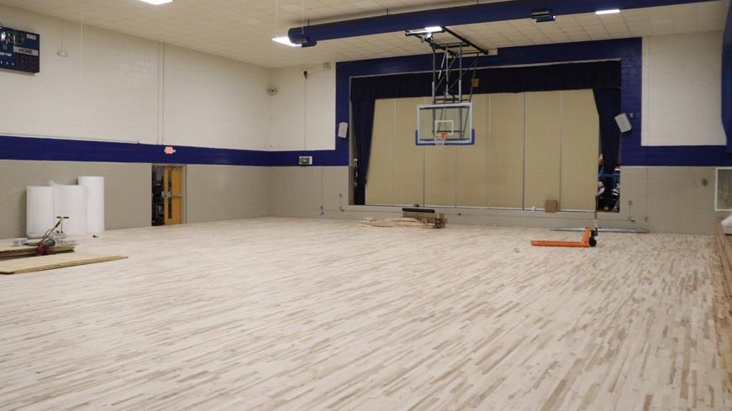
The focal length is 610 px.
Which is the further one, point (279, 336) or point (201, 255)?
point (201, 255)

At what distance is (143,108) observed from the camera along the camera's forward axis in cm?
1352

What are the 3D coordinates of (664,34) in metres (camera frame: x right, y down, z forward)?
(6.33, -3.62, 12.83)

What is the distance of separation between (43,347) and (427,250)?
6.29m

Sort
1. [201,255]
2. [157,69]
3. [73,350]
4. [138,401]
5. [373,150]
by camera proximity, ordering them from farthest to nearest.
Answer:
[373,150] > [157,69] > [201,255] > [73,350] > [138,401]

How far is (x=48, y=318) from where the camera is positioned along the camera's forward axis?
4.95m

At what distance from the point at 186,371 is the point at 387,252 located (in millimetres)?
5869

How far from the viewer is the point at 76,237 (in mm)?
11234

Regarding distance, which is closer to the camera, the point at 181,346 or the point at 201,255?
the point at 181,346

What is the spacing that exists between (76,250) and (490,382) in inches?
299

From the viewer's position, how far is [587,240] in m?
10.3

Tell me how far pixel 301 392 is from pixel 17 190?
32.9ft

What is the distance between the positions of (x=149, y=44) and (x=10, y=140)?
3889 millimetres

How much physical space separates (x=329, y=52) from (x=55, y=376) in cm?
1262

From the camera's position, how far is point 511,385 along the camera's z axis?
3375 millimetres

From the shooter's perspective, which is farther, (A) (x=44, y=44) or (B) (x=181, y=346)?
(A) (x=44, y=44)

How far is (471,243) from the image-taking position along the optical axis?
1070 cm

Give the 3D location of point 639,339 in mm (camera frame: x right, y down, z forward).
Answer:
(1967, 965, 4352)

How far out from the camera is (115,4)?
10.9 m

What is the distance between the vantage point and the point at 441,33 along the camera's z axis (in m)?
13.0

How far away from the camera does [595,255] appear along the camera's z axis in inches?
356

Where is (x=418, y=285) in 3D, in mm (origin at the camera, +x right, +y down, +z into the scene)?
(559, 856, 6501)

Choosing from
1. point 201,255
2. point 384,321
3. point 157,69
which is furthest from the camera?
point 157,69
